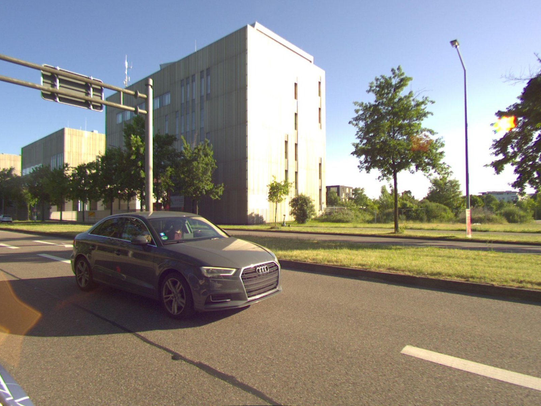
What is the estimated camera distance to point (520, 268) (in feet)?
22.1

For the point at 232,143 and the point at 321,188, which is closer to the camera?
the point at 232,143

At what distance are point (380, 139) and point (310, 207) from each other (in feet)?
65.9

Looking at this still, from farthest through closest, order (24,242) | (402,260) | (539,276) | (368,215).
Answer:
1. (368,215)
2. (24,242)
3. (402,260)
4. (539,276)

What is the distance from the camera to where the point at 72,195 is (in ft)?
205

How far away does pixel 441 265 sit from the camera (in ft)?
23.9

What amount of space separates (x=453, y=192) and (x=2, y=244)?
8373 cm

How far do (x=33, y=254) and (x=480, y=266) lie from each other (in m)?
13.3

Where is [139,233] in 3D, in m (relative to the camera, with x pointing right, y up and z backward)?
(-2.68, -0.61, -6.83)

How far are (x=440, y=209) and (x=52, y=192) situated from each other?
64.2 m

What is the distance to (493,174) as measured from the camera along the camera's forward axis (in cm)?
1950

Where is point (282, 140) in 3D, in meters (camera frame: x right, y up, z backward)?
(1.60, 8.09, -45.29)

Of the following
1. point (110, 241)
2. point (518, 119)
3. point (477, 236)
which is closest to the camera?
point (110, 241)

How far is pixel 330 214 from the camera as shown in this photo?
52967mm

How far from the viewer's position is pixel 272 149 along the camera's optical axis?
43.6 meters

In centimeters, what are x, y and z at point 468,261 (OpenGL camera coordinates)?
(445, -128, -771)

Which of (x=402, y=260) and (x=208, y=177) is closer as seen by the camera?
(x=402, y=260)

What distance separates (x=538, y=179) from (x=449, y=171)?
444cm

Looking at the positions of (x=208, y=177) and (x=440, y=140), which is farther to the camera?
(x=208, y=177)

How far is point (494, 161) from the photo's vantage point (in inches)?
775

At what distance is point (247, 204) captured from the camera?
4007cm

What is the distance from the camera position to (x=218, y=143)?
43.6 meters

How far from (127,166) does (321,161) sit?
28710mm
